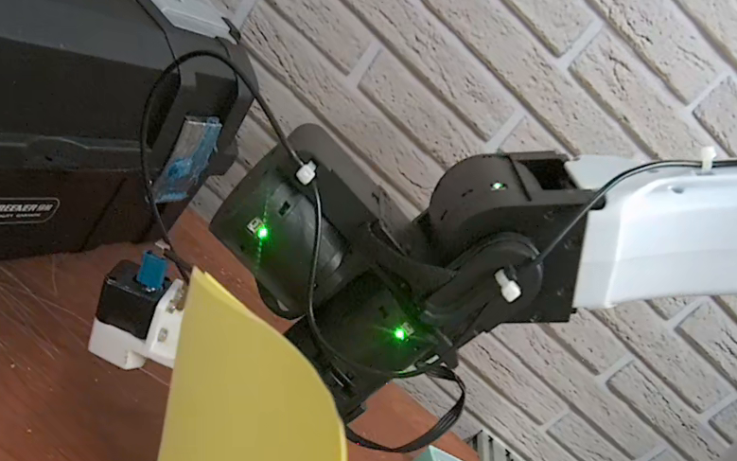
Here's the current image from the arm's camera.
Question: checking depth order, point (655,363) or point (11,408) nearer the camera?
Answer: Point (11,408)

Question: Which sits closer to the camera, point (699,455) or point (463,314), in this frame?
Answer: Point (463,314)

Question: What's the depth to point (639,372)?
Answer: About 70.9 centimeters

Question: Along the camera's depth axis, how much farther is point (452,72) than point (658,172)?
Answer: About 32.1 centimeters

Question: distance between point (452,72) and point (463,314)?
Answer: About 37.1 centimeters

Question: How far apart, point to point, are point (11,408) and point (658,172)?
Answer: About 37.4 centimeters

